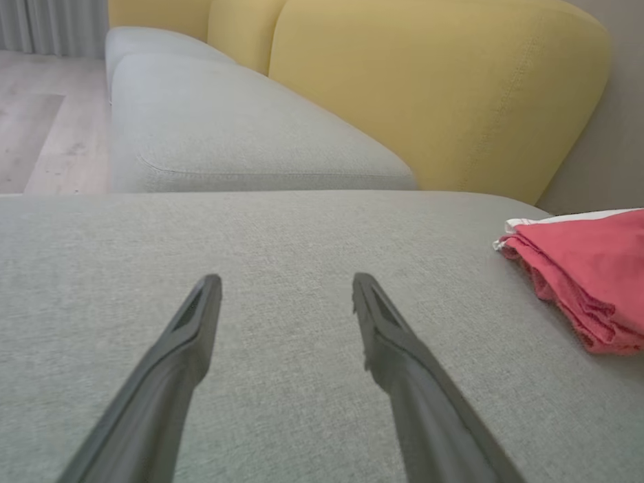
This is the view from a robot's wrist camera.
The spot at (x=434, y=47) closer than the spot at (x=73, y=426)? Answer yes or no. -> no
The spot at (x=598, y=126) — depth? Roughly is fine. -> 755 mm
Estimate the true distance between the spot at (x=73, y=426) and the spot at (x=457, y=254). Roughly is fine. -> 310 mm
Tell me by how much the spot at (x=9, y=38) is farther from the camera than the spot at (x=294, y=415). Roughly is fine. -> 2245 mm
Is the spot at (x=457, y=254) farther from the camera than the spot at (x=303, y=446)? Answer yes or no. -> yes
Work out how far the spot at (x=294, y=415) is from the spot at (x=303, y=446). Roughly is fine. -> 14 mm
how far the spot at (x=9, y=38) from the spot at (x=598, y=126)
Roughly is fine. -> 3763 mm
